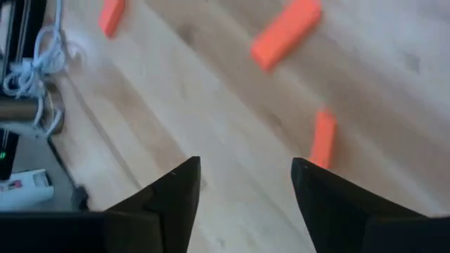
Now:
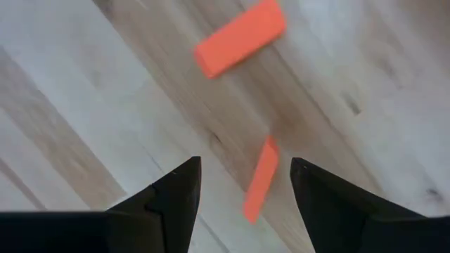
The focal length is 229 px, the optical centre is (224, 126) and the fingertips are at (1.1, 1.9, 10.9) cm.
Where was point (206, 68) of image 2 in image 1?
[260, 63]
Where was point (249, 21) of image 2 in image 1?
[288, 13]
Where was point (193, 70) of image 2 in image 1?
[251, 67]
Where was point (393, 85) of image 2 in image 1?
out of view
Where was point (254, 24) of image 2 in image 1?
[293, 14]
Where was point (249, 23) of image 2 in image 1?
[289, 15]
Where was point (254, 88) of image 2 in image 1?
[306, 70]
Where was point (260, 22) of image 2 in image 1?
[299, 12]
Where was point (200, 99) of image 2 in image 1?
[259, 89]
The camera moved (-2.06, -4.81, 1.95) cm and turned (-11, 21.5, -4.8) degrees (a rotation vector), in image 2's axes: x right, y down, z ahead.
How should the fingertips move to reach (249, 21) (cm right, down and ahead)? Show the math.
In image 1: (288, 13)
Lens distortion: small
Without the rotation = (288, 13) rotated by (11, -21.5, 4.8) degrees = (214, -39)
Disparity in y = -39 - 21 = -60 px
Pixels from centre = -39 - 126 = -165 px
Depth = (focal length × move down - pixels from centre × move ahead) / disparity = (229 × (-4.81) - (-165) × 1.95) / (-60) = (-1101.49 - (-321.75)) / (-60) = -779.74 / (-60) = 13.0 cm
Right of the camera = (x - centre x) × depth / focal length = (249 - 224) × 13.0 / 229 = 1.4 cm
Down from the camera = (y - centre y) × depth / focal length = (21 - 126) × 13.0 / 229 = -6.0 cm
From the fingertips = (right, down, depth) - fingertips = (1.4, -6.0, 13.0) - (1.1, 1.9, 10.9) = (0.3, -7.9, 2.1) cm
Would the fingertips close on that exact spot? no
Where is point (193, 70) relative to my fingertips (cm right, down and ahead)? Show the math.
In image 1: (251, 67)
Lens distortion: small
Without the rotation = (251, 67) rotated by (11, -21.5, 4.8) degrees = (170, 13)
Disparity in y = 13 - 70 = -57 px
Pixels from centre = 13 - 126 = -113 px
Depth = (focal length × move down - pixels from centre × move ahead) / disparity = (229 × (-4.81) - (-113) × 1.95) / (-57) = (-1101.49 - (-220.35)) / (-57) = -881.14 / (-57) = 15.5 cm
Right of the camera = (x - centre x) × depth / focal length = (193 - 224) × 15.5 / 229 = -2.1 cm
Down from the camera = (y - centre y) × depth / focal length = (70 - 126) × 15.5 / 229 = -3.8 cm
From the fingertips = (right, down, depth) - fingertips = (-2.1, -3.8, 15.5) - (1.1, 1.9, 10.9) = (-3.2, -5.7, 4.6) cm
Would the fingertips close on that exact spot? no
